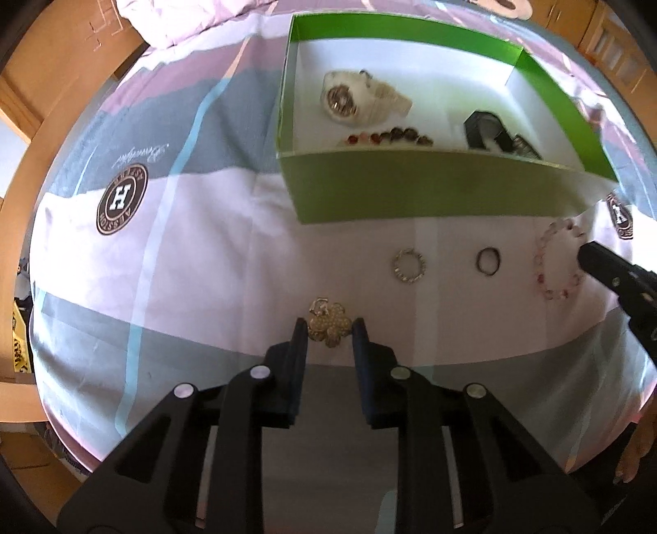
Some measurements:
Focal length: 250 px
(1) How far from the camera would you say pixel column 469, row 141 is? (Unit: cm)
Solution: Approx. 16.7 cm
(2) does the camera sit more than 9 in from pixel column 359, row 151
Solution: No
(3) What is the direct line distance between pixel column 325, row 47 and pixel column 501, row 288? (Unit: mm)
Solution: Approx. 279 mm
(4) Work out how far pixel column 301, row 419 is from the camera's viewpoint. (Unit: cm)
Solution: Approx. 13.3 cm
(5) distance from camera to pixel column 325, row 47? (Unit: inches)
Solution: Approx. 7.7 in
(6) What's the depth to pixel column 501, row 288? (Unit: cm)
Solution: Approx. 14.9 cm
